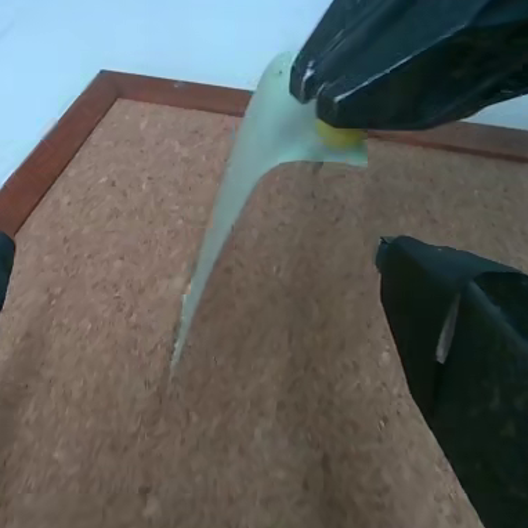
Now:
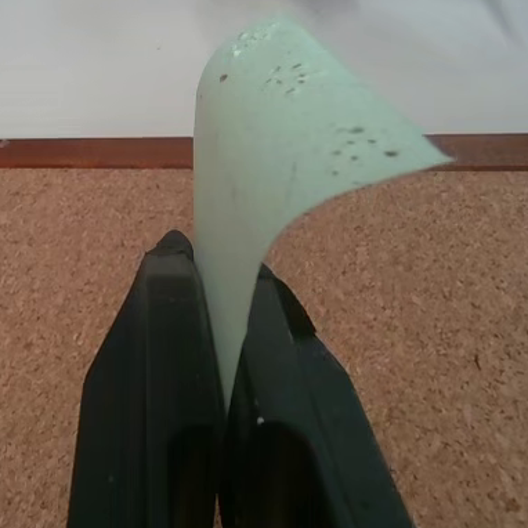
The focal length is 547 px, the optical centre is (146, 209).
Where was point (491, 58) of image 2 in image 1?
out of view
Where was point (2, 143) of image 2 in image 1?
[177, 83]
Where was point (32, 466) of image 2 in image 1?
[245, 378]
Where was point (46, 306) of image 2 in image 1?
[241, 237]
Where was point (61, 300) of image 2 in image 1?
[255, 235]
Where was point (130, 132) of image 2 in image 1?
hidden
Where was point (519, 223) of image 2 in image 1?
out of view
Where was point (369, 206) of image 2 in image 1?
out of view
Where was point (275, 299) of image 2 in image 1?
on the gripper
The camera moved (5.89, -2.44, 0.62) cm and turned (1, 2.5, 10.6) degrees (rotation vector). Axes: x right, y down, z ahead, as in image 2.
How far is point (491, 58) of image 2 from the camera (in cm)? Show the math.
Match in image 1: out of view, so can't triangulate
Estimated depth ≈ 24.6 cm
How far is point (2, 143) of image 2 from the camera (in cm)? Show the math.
Match in image 1: (177, 83)
Lens distortion: small
Corrected for the turn = (177, 83) rotated by (-1, -2.5, -10.6) degrees = (130, 92)
Shift in x = 130 - 2 = 128 px
Pixels from centre = 130 - 146 = -16 px
Depth = (focal length · move right - pixels from centre · move ahead) / shift = (547 · 5.89 - (-16) · 0.62) / 128 = (3221.83 - (-9.92)) / 128 = 3231.75 / 128 = 25.2 cm
